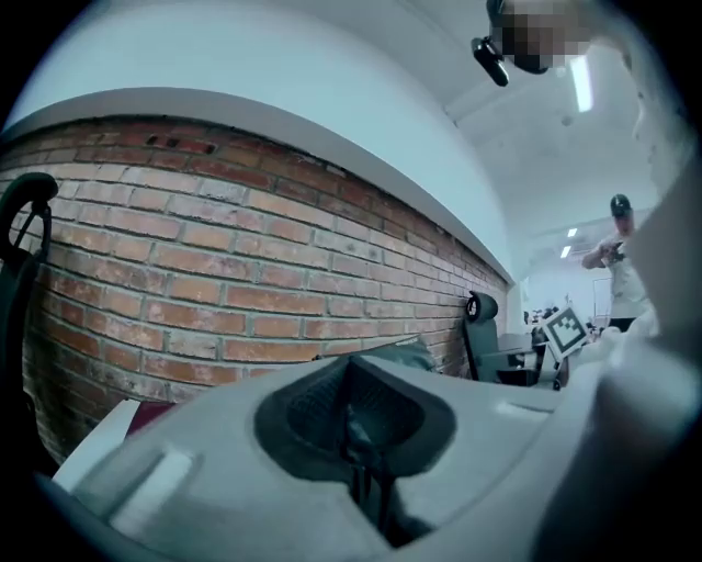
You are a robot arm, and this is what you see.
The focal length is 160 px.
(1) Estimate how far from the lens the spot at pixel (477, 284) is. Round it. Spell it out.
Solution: one hundred five centimetres
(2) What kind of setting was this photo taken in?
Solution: It was taken indoors, in a room with a brick wall and bright ceiling lights.
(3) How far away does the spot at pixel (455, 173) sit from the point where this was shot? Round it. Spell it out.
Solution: sixty-seven centimetres
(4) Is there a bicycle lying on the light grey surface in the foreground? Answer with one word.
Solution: No
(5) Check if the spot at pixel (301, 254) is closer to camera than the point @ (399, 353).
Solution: no
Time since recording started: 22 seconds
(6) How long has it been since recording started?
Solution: It has been 22 seconds since recording started.
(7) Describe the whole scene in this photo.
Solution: A fisheye view shows a room with a long brick wall below a pale upper wall, with a light grey surface and a dark piece set into it in the foreground. On the right, a person in a dark cap and a light top stands in the background near a tilted board with a black-and-white square marker. Part of another person, with the face pixelated, is at the top right, and dark chairs or similar furniture stand along the wall.
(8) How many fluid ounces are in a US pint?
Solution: 16 US fluid ounces
